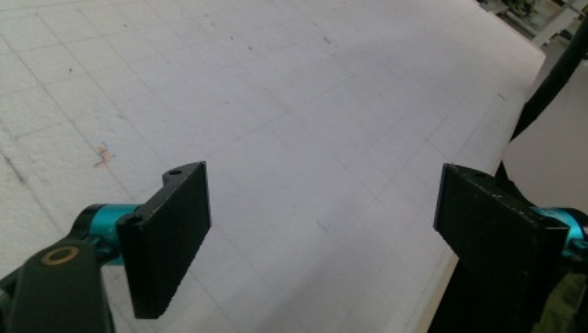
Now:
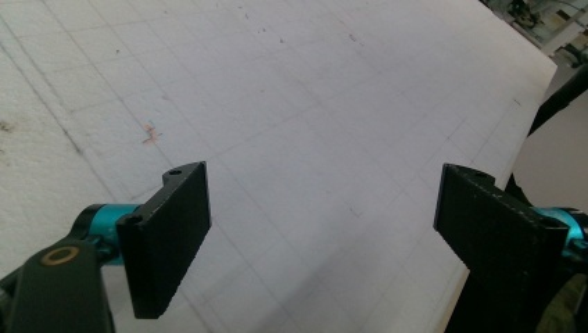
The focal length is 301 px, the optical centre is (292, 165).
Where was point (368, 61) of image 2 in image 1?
[343, 64]
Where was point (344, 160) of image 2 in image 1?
[313, 170]
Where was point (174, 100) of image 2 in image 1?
[130, 118]
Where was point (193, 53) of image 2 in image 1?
[153, 67]
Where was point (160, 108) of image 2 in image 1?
[114, 128]
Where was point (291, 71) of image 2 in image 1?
[259, 79]
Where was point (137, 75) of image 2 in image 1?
[91, 94]
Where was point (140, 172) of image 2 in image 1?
[89, 198]
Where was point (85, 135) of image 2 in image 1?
[30, 162]
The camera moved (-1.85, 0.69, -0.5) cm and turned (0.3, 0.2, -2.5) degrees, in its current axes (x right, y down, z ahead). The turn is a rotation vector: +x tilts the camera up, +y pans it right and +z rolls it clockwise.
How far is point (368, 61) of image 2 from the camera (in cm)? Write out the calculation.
Same point in image 1: (343, 64)
Lens distortion: small
Without the rotation = (343, 64) rotated by (-0.3, -0.2, 2.5) degrees = (346, 68)
Parallax in x = 346 - 368 = -22 px
Pixels from centre = 346 - 292 = 54 px
Depth = (focal length · move right - pixels from centre · move ahead) / parallax = (301 · (-1.85) - 54 · (-0.5)) / (-22) = (-556.85 - (-27)) / (-22) = -529.85 / (-22) = 24.1 cm
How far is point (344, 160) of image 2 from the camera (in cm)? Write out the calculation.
Same point in image 1: (313, 170)
Lens distortion: small
Without the rotation = (313, 170) rotated by (-0.3, -0.2, 2.5) degrees = (312, 172)
Parallax in x = 312 - 344 = -32 px
Pixels from centre = 312 - 292 = 20 px
Depth = (focal length · move right - pixels from centre · move ahead) / parallax = (301 · (-1.85) - 20 · (-0.5)) / (-32) = (-556.85 - (-10)) / (-32) = -546.85 / (-32) = 17.1 cm
